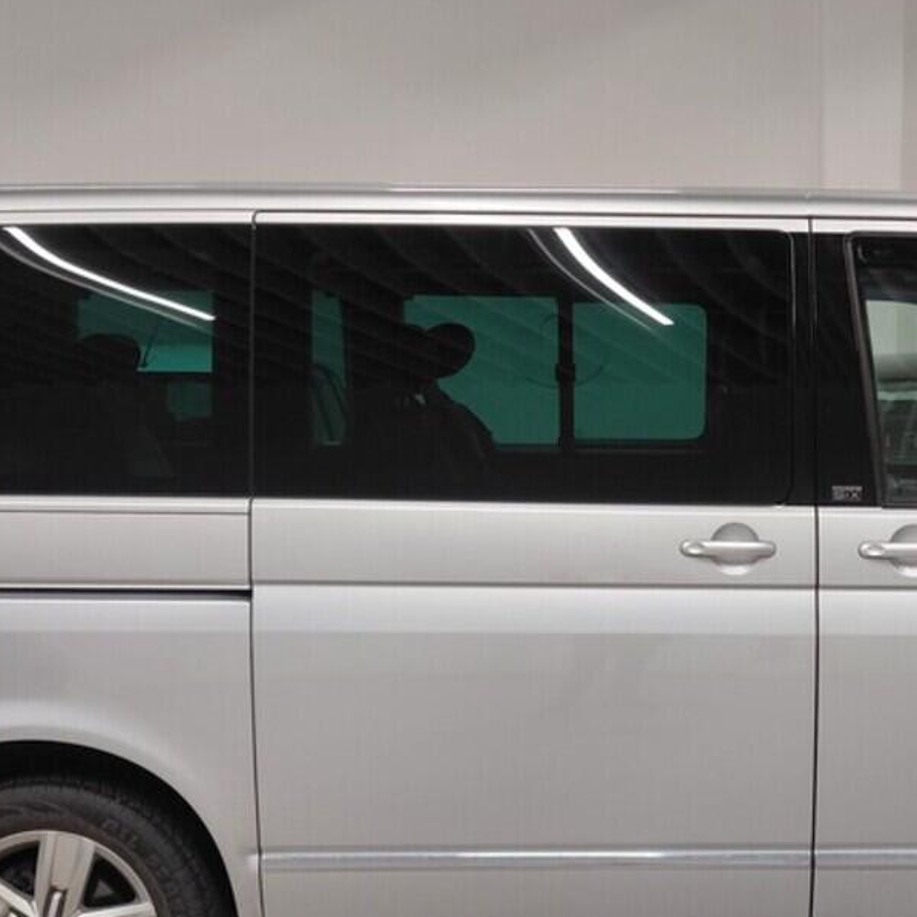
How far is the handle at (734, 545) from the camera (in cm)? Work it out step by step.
Edges: (679, 545), (776, 545)
Real span: about 19.9 cm
Apparent span = 776 - 679 = 97 px
Focal length: about 1590 px
Depth = focal length * real span / apparent span = 1590 * 19.9 / 97 = 326.2 cm
